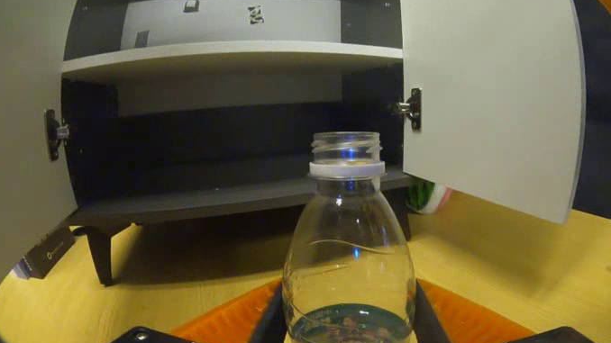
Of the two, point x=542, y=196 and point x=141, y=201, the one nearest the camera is point x=542, y=196.
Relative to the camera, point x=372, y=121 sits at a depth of 0.480 metres.
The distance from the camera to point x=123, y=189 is 0.400 metres.
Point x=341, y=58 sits 0.375 metres from the camera.
